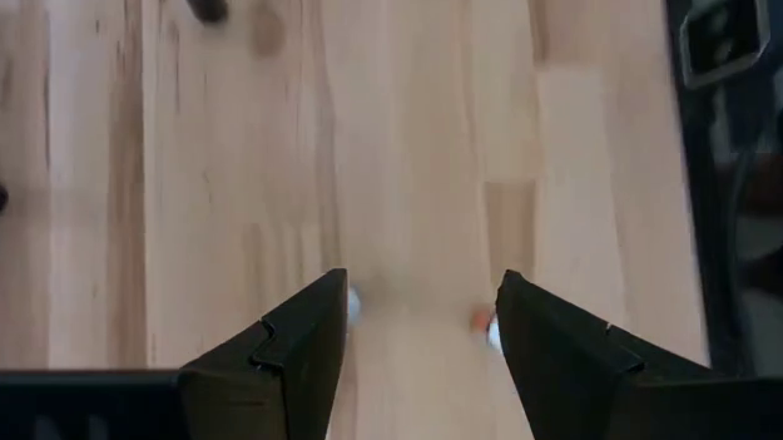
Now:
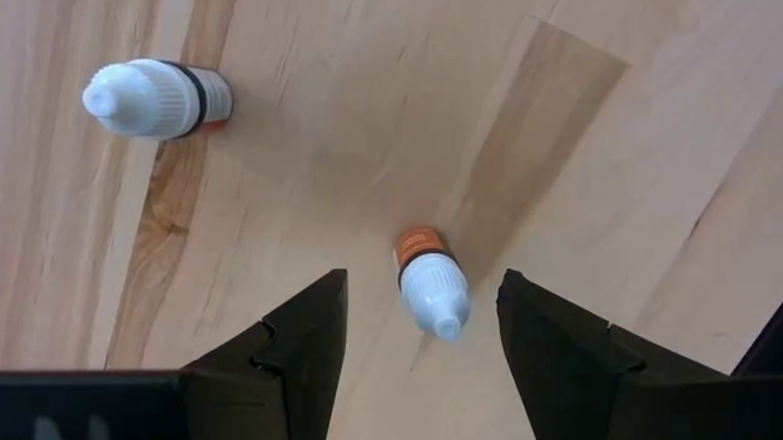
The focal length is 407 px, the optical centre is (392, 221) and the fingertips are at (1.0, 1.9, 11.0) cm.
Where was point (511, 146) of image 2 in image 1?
[504, 248]
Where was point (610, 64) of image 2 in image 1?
[526, 185]
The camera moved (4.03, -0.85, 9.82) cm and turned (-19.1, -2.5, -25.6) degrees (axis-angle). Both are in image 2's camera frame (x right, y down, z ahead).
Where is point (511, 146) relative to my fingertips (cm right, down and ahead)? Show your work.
Match in image 1: (504, 248)
Lens distortion: small
With the camera's turn undone = (504, 248) rotated by (19.1, 2.5, 25.6) degrees = (532, 166)
Disparity in x = 532 − 511 = 21 px
Pixels from centre = 532 − 392 = 140 px
Depth = (focal length × move right − pixels from centre × move ahead) ÷ disparity = (407 × 4.03 − 140 × 9.82) ÷ 21 = (1640.21 − 1374.8) ÷ 21 = 265.41 ÷ 21 = 12.6 cm
Right of the camera = (x − centre x) × depth ÷ focal length = (511 − 392) × 12.6 ÷ 407 = 3.7 cm
Down from the camera = (y − centre y) × depth ÷ focal length = (146 − 221) × 12.6 ÷ 407 = -2.3 cm
Offset = (right, down, depth) − fingertips = (3.7, -2.3, 12.6) − (1.0, 1.9, 11.0) = (2.7, -4.2, 1.6) cm
Between the fingers? no
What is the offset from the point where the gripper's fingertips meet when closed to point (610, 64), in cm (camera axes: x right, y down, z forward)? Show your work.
Match in image 1: (526, 185)
Lens distortion: small
With the camera's turn undone = (526, 185) rotated by (19.1, 2.5, 25.6) degrees = (589, 116)
Disparity in y = 116 − 64 = 52 px
Pixels from centre = 116 − 221 = -105 px
Depth = (focal length × move down − pixels from centre × move ahead) ÷ disparity = (407 × (-0.85) − (-105) × 9.82) ÷ 52 = (-345.95 − (-1031.1)) ÷ 52 = 685.15 ÷ 52 = 13.2 cm
Right of the camera ≈ 7.2 cm
Down from the camera ≈ -5.2 cm
Offset = (right, down, depth) − fingertips = (7.2, -5.2, 13.2) − (1.0, 1.9, 11.0) = (6.2, -7.1, 2.2) cm
Between the fingers? no
